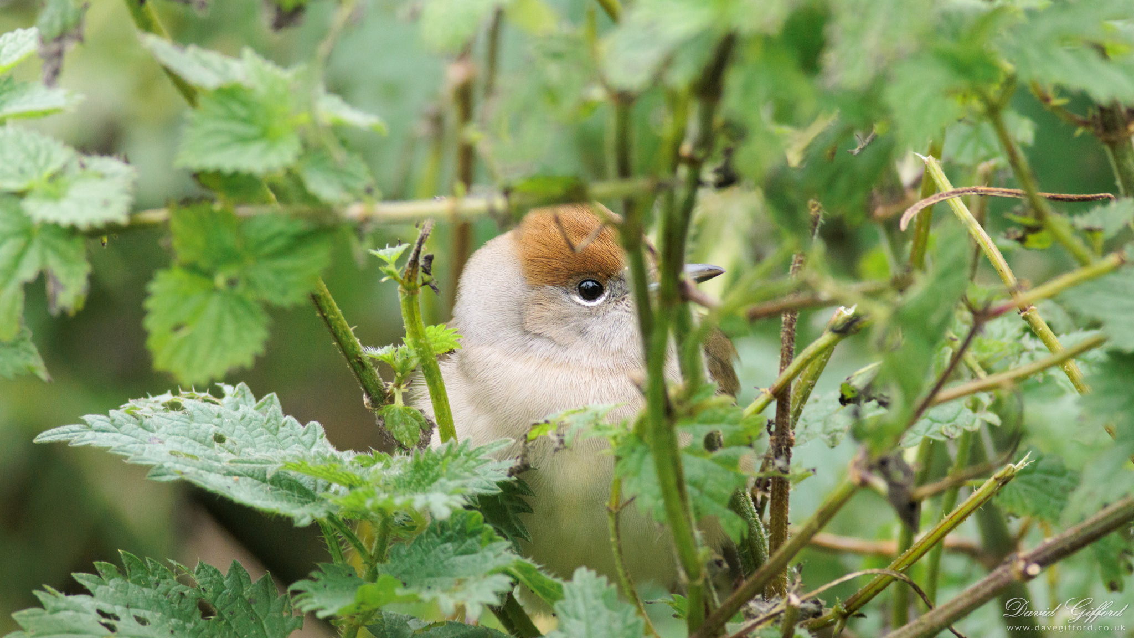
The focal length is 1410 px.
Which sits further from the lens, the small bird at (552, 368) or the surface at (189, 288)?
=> The small bird at (552, 368).
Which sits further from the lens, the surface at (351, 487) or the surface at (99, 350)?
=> The surface at (99, 350).
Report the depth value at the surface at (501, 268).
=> Approximately 22 cm.
